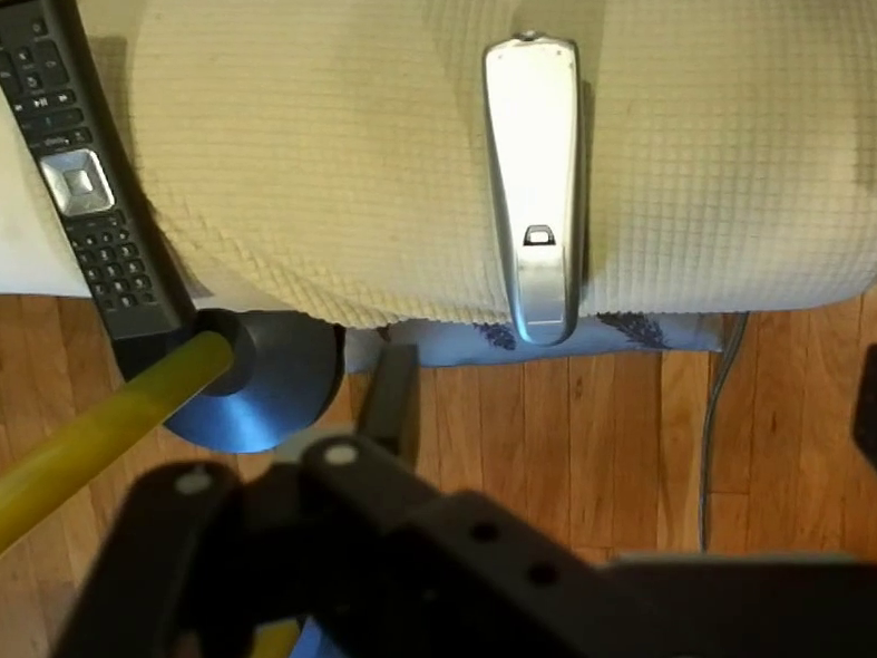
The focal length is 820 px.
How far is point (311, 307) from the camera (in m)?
0.49
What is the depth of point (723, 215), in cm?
42.2
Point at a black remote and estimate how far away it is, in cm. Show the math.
Position in the image: (26, 25)
Endpoints: (45, 181), (123, 151)
Span in the image = sqrt((123 - 45)**2 + (181 - 151)**2) = 84 px
True span ~ 4.5 cm
Distance = focal length * true span / span in the image = 820 * 4.5 / 84 = 43.9 cm
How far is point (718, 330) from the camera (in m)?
1.02
